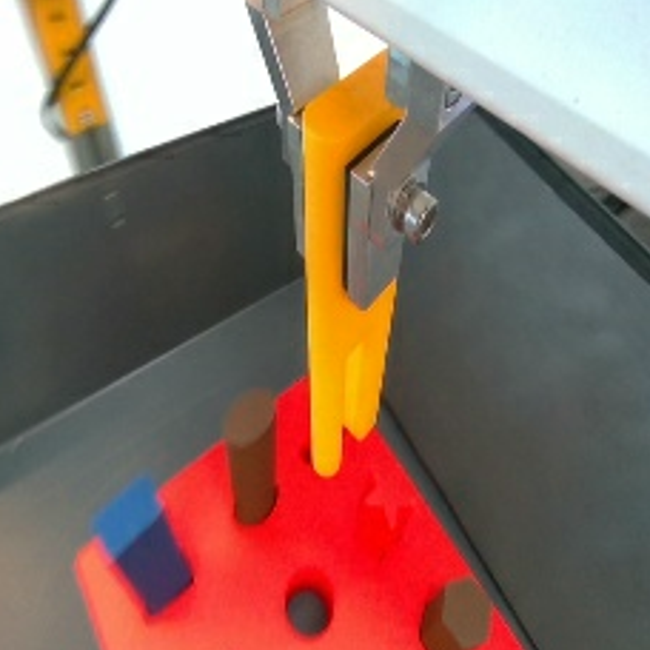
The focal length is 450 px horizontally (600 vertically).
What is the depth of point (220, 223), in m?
0.428
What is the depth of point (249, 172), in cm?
42.2
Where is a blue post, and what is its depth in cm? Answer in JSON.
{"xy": [146, 545], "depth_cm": 23.8}
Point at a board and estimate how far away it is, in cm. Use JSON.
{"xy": [397, 563], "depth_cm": 33.0}
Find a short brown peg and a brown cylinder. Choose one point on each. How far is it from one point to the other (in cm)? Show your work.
Short brown peg: at (457, 622), depth ≈ 26.7 cm
Brown cylinder: at (249, 457), depth ≈ 26.4 cm
Offset in the image plane ≈ 14.6 cm
Depth offset = 26.7 - 26.4 = 0.3 cm
Total distance = sqrt(offset in the image plane^2 + depth offset^2) = sqrt(14.6^2 + 0.3^2) = 14.6 cm
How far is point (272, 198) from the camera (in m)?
0.449
